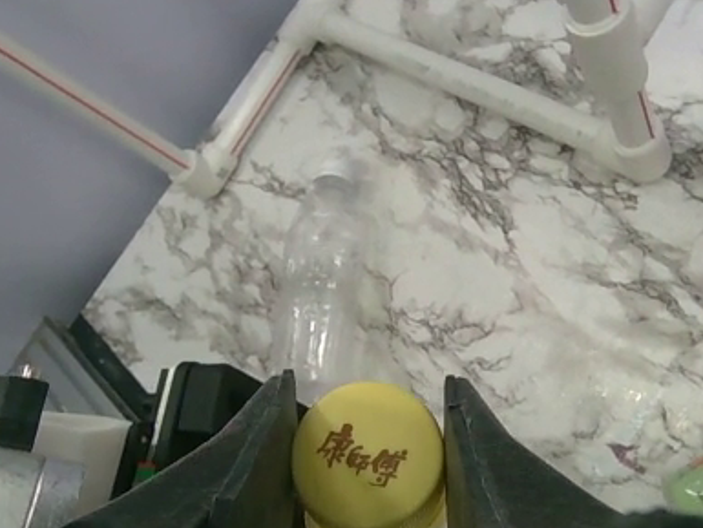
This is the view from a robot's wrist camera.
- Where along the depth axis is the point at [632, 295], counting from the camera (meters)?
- I'd estimate 0.462 meters.
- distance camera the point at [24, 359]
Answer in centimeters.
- Roughly 78.0 centimeters.
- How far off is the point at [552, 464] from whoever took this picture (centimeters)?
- Maybe 9.2 centimeters.
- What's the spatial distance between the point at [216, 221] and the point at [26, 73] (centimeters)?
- Estimated: 21.4 centimeters.
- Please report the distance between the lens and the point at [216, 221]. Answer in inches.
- Somewhere near 27.6 inches.
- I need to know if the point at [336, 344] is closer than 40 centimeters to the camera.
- no
